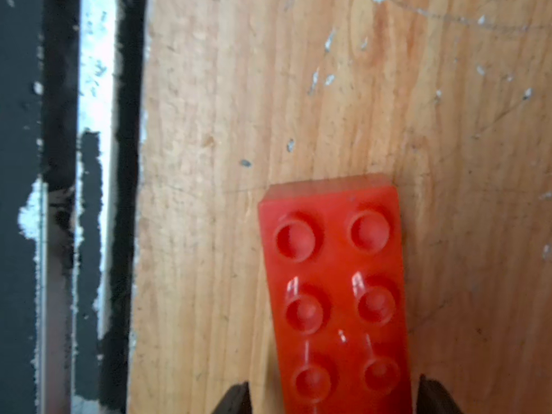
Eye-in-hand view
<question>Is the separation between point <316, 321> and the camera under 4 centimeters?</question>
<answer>No.</answer>
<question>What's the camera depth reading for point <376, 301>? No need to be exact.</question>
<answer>Approx. 9 centimeters.</answer>
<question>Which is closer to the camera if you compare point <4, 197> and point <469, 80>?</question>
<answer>Point <469, 80>.</answer>
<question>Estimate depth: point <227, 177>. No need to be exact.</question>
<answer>Approx. 11 centimeters.</answer>
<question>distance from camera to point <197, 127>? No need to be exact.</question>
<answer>Approx. 11 centimeters.</answer>
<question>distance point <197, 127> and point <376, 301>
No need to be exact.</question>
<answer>Approx. 6 centimeters.</answer>
